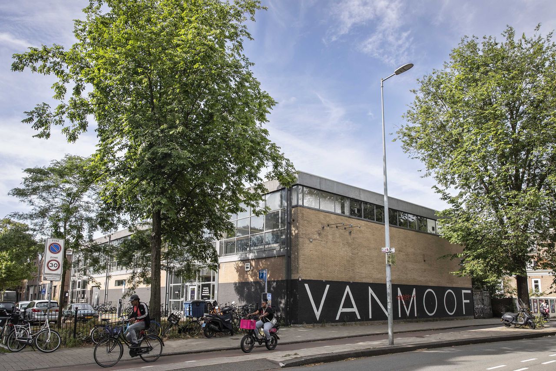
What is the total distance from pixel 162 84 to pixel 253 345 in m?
10.1

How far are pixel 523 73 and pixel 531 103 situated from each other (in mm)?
1809

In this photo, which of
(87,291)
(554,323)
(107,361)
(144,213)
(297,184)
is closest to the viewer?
(107,361)

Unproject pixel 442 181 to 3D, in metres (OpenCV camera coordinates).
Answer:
(10.53, -0.24, 25.38)

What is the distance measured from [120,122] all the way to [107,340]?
25.6 ft

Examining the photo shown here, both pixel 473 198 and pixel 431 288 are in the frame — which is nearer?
pixel 473 198

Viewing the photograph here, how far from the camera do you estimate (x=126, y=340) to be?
10.4 meters

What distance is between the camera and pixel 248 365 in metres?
10.1

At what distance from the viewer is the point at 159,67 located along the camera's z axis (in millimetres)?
14148

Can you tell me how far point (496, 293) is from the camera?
3753 centimetres

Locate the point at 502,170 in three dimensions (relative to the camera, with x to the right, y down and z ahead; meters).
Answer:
(12.37, -0.82, 21.81)

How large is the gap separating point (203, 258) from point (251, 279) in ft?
13.2

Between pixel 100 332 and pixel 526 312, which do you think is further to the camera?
pixel 526 312

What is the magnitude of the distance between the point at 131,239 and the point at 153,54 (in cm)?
1246

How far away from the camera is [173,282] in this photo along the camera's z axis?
1180 inches

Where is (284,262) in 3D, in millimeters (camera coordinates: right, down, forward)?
(330, 4021, 20781)

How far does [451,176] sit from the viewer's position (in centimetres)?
2489

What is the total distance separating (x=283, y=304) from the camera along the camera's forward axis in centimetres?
2030

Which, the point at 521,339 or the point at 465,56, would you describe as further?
the point at 465,56

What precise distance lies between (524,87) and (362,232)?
40.3ft

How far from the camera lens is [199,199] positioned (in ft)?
57.3

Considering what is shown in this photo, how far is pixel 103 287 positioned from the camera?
4362 cm

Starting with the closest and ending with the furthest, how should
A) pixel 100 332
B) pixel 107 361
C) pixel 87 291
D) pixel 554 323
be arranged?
pixel 107 361, pixel 100 332, pixel 554 323, pixel 87 291
